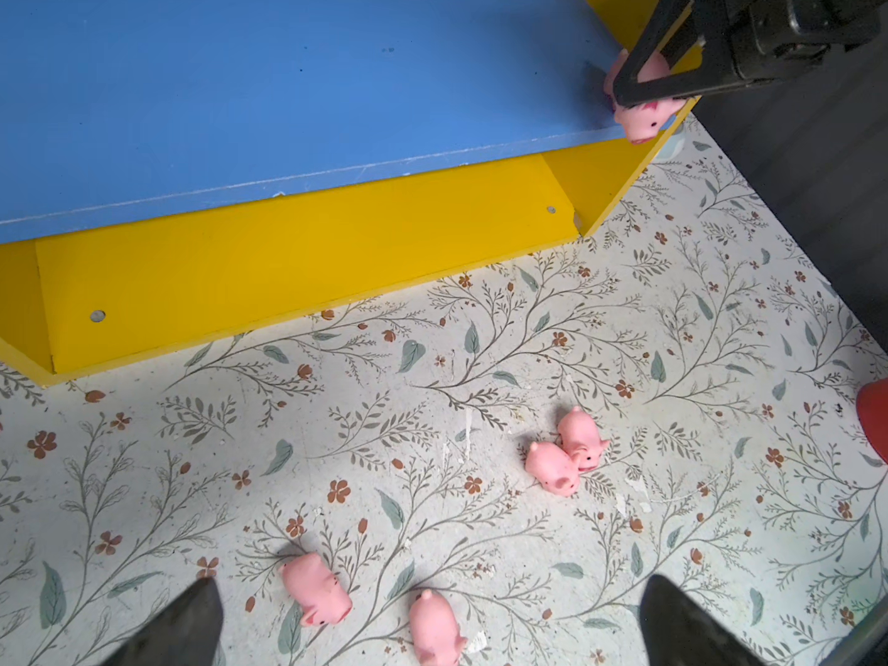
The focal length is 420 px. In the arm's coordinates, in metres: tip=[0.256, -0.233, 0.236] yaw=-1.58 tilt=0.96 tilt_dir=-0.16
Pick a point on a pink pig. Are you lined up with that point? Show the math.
Pink pig: at (310, 580)
Where the gripper would land if lowered straight down: (359, 597)
Offset right in the picture ≈ -0.032 m
Offset up in the picture ≈ 0.009 m
Picture right, in the arm's axes = (cos(yaw), sin(yaw)) = (cos(-1.58), sin(-1.58)) = (-0.009, -1.000)
Picture up, in the arm's axes = (-sin(yaw), cos(yaw)) = (1.000, -0.009)
Move = offset right × picture right + offset up × picture up = -0.032 × (-0.009, -1.000) + 0.009 × (1.000, -0.009) = (0.009, 0.032) m
New position = tip + move = (0.256, -0.233) + (0.009, 0.032) = (0.265, -0.201) m
Length of the move = √(0.009² + 0.032²) = 0.033 m
Lined up (within 0.02 m)? 0.033 ≥ 0.02, so no
